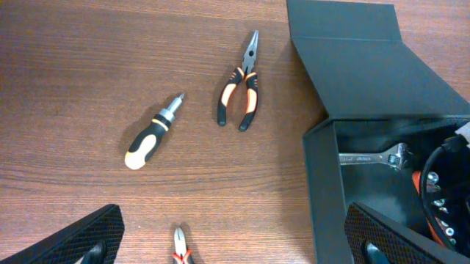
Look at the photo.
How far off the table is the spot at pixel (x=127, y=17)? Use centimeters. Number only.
0.0

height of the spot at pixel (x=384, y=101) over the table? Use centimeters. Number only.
7.2

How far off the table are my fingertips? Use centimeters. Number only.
22.7

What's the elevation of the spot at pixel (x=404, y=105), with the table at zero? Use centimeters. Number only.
7.4

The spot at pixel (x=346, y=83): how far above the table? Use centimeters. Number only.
5.6

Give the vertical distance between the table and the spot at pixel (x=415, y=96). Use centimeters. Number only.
6.5

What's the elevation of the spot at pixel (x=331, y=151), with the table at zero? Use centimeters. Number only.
7.8

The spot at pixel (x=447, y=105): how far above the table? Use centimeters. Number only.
7.2

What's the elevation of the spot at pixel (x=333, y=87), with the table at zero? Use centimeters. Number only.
6.1

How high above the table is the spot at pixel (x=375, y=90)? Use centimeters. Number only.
6.2

